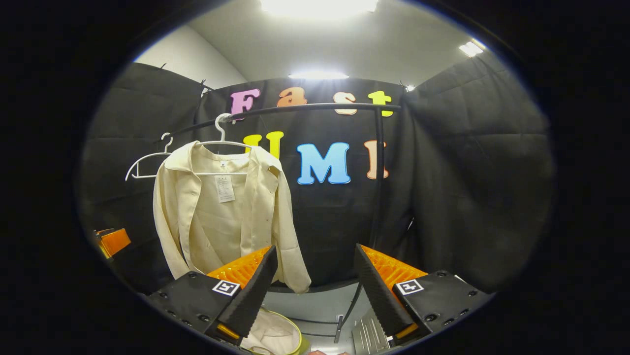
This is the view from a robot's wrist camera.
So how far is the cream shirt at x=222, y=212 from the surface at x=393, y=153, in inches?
44.6

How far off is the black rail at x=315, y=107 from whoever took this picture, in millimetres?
331

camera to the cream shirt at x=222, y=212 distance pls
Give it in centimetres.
37.4

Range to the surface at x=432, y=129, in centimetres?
78.8

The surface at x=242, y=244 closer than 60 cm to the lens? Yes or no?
Yes

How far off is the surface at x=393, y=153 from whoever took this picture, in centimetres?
105.8

